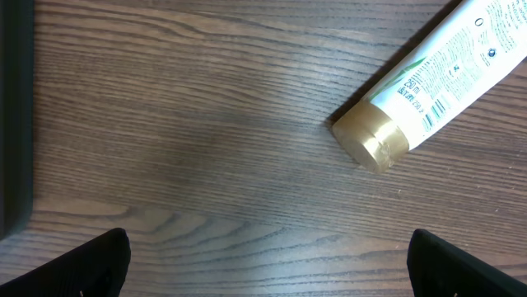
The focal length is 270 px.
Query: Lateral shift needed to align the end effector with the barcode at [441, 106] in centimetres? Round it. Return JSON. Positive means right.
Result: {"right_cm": 12}
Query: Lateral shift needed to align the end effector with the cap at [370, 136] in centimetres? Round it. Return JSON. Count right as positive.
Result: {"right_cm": 7}
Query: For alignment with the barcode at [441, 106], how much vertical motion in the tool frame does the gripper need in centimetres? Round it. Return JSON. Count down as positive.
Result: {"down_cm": -2}
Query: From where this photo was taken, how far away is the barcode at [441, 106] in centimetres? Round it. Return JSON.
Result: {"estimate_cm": 17}
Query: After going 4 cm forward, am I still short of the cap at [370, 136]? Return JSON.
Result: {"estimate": true}
